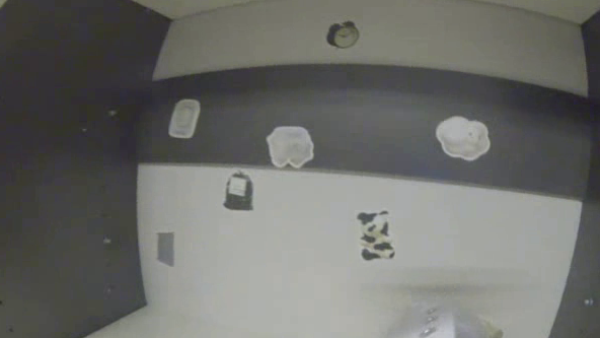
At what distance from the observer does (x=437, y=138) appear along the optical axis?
27.7 cm

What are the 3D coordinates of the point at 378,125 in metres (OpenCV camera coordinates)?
(0.071, -0.047, 0.296)

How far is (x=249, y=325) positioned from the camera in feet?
1.093

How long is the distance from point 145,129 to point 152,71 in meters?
0.087

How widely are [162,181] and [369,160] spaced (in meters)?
0.245

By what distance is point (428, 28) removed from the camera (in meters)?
0.286

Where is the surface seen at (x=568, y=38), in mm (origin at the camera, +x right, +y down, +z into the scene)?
(262, -184, 237)

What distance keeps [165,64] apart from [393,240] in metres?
0.368

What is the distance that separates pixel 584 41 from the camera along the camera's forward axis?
23.0 cm

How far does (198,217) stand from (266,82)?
0.180 metres

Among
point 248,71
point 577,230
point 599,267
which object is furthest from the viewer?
point 248,71

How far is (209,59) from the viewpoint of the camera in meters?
0.362

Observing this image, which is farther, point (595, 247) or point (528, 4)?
point (528, 4)

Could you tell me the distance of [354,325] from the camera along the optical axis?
292 mm

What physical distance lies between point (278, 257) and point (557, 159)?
0.301 m

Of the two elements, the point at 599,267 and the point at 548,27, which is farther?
the point at 548,27

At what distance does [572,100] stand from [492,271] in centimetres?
21.5

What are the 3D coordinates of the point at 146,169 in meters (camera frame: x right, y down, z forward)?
(-0.196, -0.010, 0.382)

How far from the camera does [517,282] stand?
0.241 m

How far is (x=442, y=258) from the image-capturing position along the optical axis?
0.269 meters

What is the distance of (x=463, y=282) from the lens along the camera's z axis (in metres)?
0.259

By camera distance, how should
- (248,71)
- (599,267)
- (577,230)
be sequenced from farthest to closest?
(248,71) → (577,230) → (599,267)

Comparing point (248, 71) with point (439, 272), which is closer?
point (439, 272)
